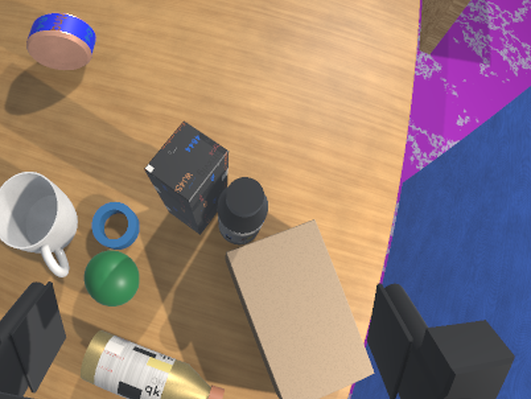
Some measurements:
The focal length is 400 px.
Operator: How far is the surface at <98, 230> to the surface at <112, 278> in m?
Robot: 0.069
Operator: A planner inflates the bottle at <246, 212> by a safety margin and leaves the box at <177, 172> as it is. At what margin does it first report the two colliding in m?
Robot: 0.004
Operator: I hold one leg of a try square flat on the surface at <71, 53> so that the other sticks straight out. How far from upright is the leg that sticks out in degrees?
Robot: 90
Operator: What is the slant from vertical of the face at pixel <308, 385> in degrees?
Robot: 90
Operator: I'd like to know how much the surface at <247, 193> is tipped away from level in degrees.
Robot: 0
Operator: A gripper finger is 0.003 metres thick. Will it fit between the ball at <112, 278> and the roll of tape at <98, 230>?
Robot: yes
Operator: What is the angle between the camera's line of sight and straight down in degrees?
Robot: 16
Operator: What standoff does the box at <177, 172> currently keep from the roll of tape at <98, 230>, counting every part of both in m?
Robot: 0.035
